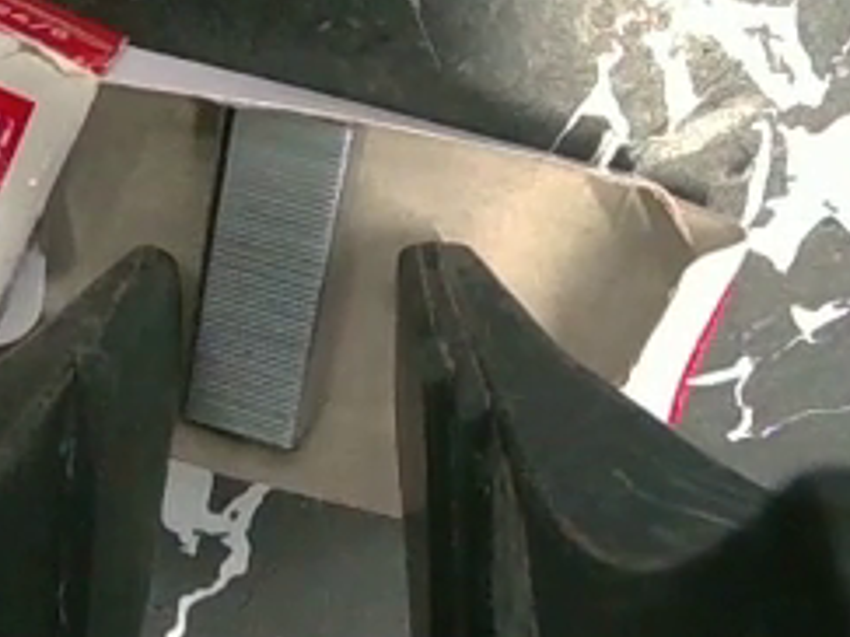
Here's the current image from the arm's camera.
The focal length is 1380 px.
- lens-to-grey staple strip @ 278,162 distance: 14.4 cm.
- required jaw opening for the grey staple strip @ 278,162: 1.3 cm.
